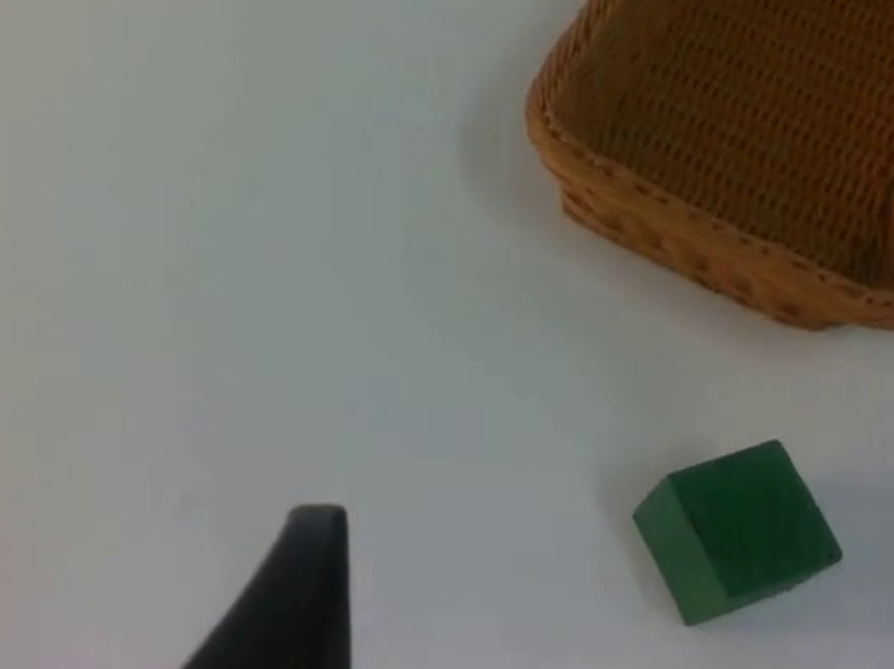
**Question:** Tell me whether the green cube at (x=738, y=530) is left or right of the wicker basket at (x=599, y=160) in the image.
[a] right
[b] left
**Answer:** [a]

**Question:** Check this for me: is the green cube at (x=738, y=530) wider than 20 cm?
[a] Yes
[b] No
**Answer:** [b]

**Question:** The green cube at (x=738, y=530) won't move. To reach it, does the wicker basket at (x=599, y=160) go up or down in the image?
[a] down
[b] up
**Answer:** [a]

